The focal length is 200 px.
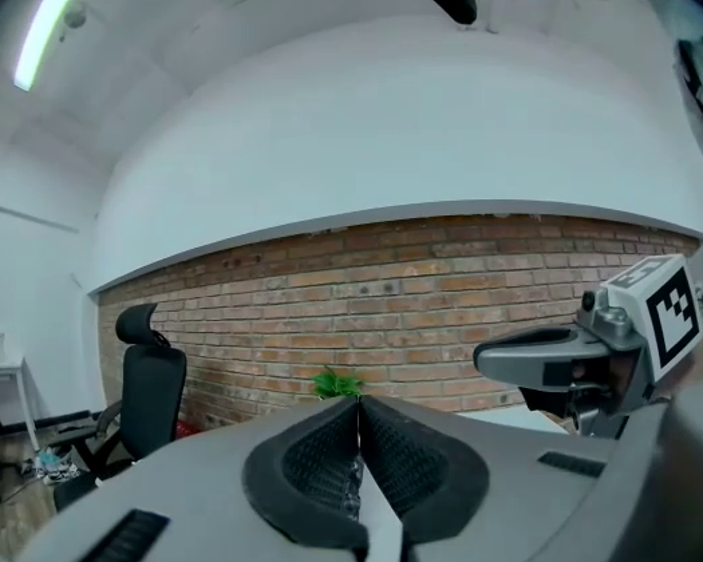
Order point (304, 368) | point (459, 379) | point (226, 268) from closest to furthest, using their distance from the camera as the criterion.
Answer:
point (459, 379)
point (304, 368)
point (226, 268)

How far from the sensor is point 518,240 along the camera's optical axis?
62.6 centimetres

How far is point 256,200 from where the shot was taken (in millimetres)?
746

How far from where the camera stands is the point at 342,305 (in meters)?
0.736

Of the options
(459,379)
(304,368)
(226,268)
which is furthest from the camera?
(226,268)

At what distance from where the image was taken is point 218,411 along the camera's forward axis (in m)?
0.811

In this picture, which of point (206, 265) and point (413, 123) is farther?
point (206, 265)

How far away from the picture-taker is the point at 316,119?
74.6 centimetres

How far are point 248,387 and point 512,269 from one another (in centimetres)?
118.2

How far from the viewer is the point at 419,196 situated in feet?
1.945

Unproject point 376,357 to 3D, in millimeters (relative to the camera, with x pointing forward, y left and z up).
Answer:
(675, -89, -271)

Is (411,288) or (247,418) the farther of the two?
(247,418)

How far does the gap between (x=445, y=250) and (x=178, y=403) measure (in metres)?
1.168

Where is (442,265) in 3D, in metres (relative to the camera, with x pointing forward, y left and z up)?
(0.678, -0.320, 0.058)

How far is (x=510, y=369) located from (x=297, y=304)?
2.414 ft

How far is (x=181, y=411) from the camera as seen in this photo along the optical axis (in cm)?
88.8

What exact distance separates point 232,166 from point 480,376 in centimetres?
135.6

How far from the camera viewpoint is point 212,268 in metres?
0.929

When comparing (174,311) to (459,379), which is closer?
(459,379)

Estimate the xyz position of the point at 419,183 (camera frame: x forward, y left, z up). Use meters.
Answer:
(0.599, -0.214, 0.312)

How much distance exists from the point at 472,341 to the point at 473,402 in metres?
0.219

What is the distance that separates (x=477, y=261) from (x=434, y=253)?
0.158 metres

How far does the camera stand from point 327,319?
0.742 m
